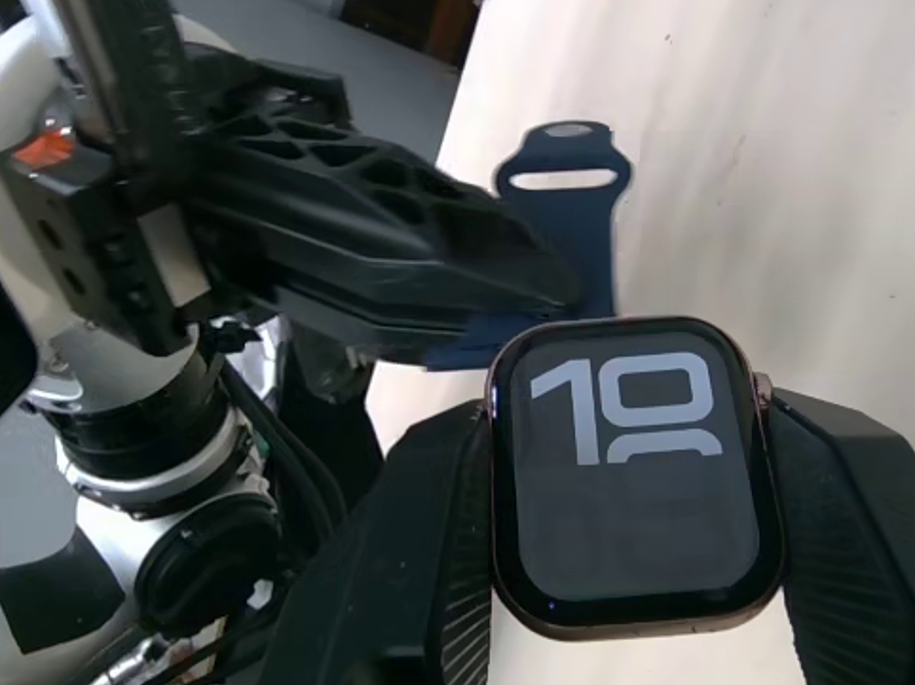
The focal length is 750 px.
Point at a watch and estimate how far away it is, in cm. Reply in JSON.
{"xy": [633, 469], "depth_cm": 8.8}
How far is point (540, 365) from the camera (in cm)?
9.5
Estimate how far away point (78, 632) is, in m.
0.31
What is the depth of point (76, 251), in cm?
12.2
